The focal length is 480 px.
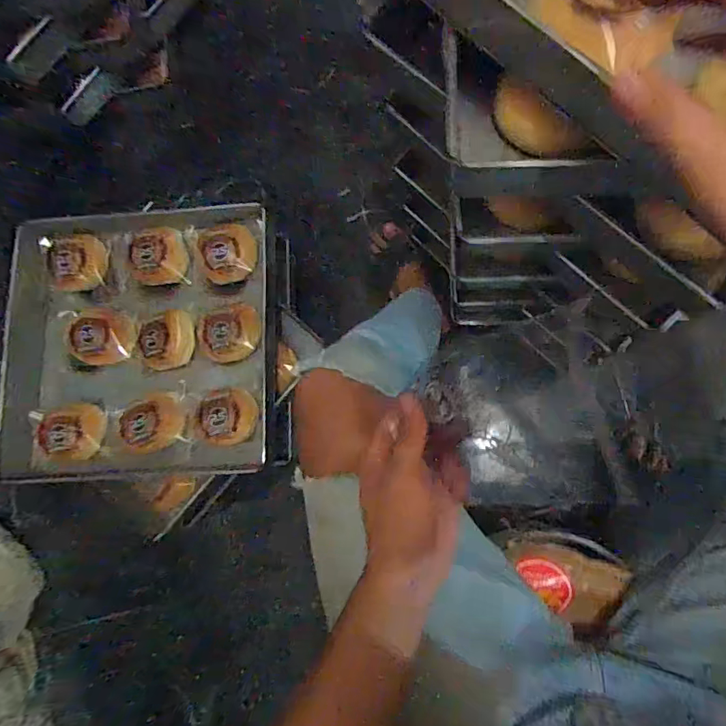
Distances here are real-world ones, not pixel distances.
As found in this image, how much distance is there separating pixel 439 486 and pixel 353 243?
734 mm

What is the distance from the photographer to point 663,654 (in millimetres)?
420

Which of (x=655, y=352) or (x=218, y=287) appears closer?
(x=655, y=352)

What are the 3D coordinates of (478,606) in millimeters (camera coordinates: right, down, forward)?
(107, 220, 432)

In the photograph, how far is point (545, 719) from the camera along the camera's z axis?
0.395 m

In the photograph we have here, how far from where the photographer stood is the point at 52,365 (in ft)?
2.963

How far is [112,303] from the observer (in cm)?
86.3

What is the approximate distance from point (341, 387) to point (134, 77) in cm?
99.1

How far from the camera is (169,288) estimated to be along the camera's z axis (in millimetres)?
850

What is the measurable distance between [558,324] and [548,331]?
1.6 cm

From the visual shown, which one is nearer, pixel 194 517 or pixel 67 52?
pixel 194 517

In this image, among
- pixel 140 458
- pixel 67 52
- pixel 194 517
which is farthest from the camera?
pixel 67 52

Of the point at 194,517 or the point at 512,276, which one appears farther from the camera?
the point at 194,517

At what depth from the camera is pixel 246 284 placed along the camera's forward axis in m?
0.827

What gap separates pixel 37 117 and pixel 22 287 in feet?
1.230

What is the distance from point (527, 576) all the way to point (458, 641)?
6.06 inches

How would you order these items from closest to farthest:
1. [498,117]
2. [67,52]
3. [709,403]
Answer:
[498,117] → [709,403] → [67,52]

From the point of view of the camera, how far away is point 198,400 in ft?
2.617

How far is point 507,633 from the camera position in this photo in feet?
1.397

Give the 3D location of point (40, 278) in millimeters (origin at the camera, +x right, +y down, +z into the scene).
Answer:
(-530, -143, 884)

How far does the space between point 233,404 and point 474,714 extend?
0.527 m

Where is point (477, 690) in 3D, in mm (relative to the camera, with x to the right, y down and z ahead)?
(98, 273, 400)

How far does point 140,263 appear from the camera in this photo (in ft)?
2.796
